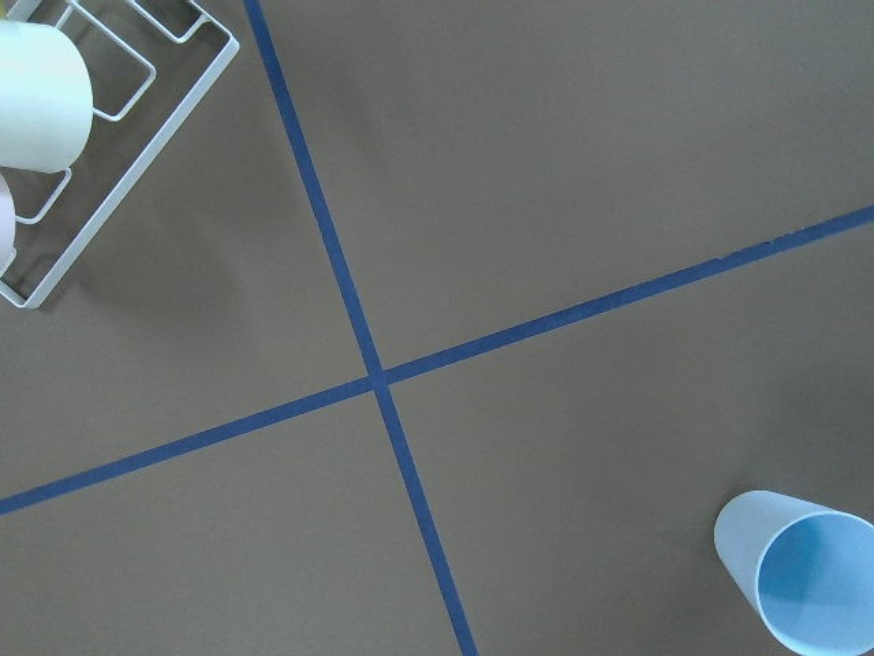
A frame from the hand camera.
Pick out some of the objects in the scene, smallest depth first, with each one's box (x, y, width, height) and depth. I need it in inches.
white mug: [0, 20, 93, 154]; 12.3 in
white mug: [0, 174, 16, 101]; 13.2 in
light blue cup: [714, 491, 160, 165]; 15.3 in

